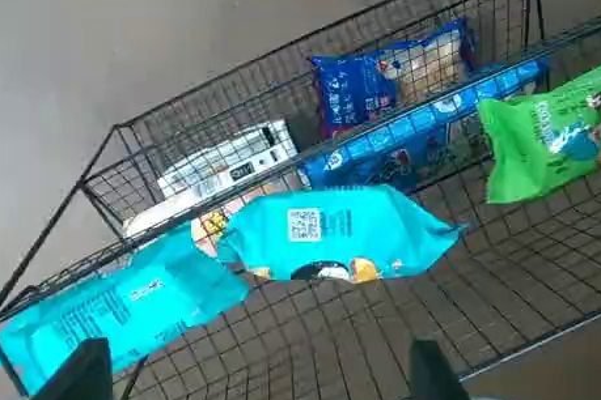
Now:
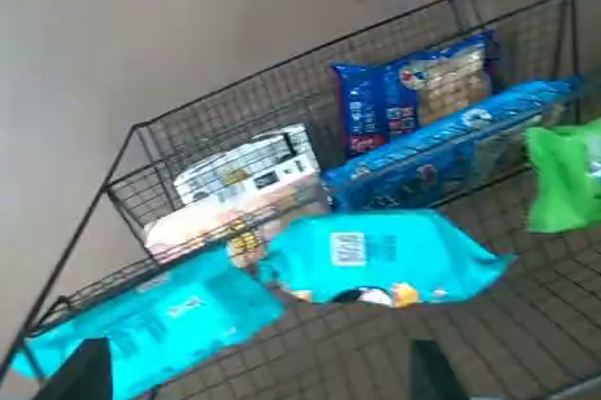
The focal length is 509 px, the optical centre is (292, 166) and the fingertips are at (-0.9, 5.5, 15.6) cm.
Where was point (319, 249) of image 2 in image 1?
[275, 226]
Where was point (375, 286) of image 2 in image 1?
[332, 261]
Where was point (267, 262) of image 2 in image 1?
[225, 240]
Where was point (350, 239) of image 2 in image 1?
[306, 215]
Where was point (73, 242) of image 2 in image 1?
[44, 237]
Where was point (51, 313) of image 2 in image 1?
[18, 300]
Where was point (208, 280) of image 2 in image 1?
[171, 262]
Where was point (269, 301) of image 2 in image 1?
[234, 282]
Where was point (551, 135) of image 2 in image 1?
[502, 104]
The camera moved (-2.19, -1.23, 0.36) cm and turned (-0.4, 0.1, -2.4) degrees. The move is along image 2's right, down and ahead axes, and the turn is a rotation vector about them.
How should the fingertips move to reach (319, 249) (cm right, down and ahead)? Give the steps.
Same point in image 1: (275, 226)
Lens distortion: small
Corrected for the turn = (275, 226) rotated by (0.4, -0.1, 2.4) degrees = (272, 222)
Disparity in x = 272 - 319 = -47 px
Pixels from centre = 272 - 292 = -20 px
Depth = (focal length * move right - pixels from centre * move ahead) / disparity = (509 * (-2.19) - (-20) * 0.36) / (-47) = (-1114.71 - (-7.2)) / (-47) = -1107.51 / (-47) = 23.6 cm
Right of the camera = (x - centre x) * depth / focal length = (319 - 292) * 23.6 / 509 = 1.3 cm
Down from the camera = (y - centre y) * depth / focal length = (249 - 166) * 23.6 / 509 = 3.8 cm
Offset = (right, down, depth) - fingertips = (1.3, 3.8, 23.6) - (-0.9, 5.5, 15.6) = (2.2, -1.7, 8.0) cm
Between the fingers? no
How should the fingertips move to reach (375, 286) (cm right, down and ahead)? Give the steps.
Same point in image 1: (332, 261)
Lens distortion: small
Corrected for the turn = (332, 261) rotated by (0.4, -0.1, 2.4) degrees = (327, 259)
Disparity in x = 327 - 375 = -48 px
Pixels from centre = 327 - 292 = 35 px
Depth = (focal length * move right - pixels from centre * move ahead) / disparity = (509 * (-2.19) - 35 * 0.36) / (-48) = (-1114.71 - 12.6) / (-48) = -1127.31 / (-48) = 23.5 cm
Right of the camera = (x - centre x) * depth / focal length = (375 - 292) * 23.5 / 509 = 3.8 cm
Down from the camera = (y - centre y) * depth / focal length = (286 - 166) * 23.5 / 509 = 5.5 cm
Offset = (right, down, depth) - fingertips = (3.8, 5.5, 23.5) - (-0.9, 5.5, 15.6) = (4.7, 0.0, 7.9) cm
Between the fingers? no
